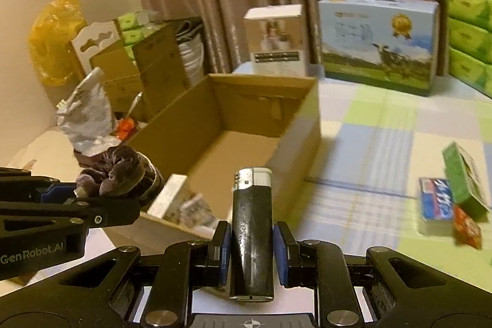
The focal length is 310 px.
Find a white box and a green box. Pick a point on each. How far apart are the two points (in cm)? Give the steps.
White box: pixel (277, 40), depth ≈ 69.4 cm
Green box: pixel (464, 179), depth ≈ 35.3 cm
Offset across the image ≈ 38.0 cm
Depth offset = 69.4 − 35.3 = 34.1 cm
Straight-line distance = √(offset across the image² + depth offset²) = √(38.0² + 34.1²) = 51.1 cm
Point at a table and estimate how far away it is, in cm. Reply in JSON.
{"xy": [389, 133], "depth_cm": 54.7}
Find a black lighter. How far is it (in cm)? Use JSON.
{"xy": [251, 233], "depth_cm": 13.5}
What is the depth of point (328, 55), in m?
0.722
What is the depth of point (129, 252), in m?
0.086
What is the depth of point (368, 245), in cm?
37.2
